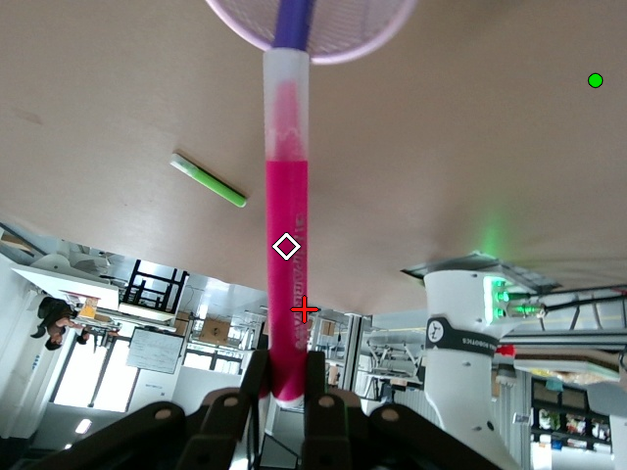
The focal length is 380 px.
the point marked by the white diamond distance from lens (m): 0.116
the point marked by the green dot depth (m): 0.265
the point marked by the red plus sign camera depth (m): 0.128
